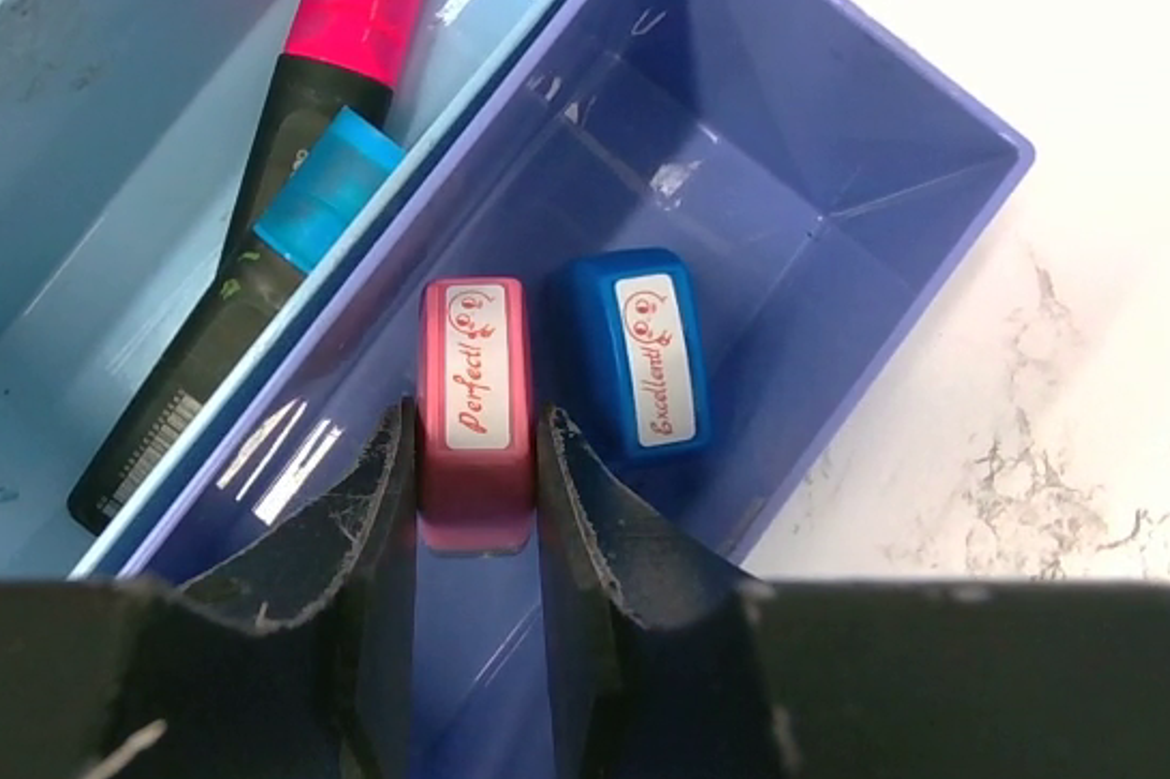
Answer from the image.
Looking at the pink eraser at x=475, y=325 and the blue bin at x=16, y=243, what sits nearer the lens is the pink eraser.
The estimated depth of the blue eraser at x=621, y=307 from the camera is 6 inches.
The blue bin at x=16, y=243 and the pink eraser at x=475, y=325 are 4 inches apart.
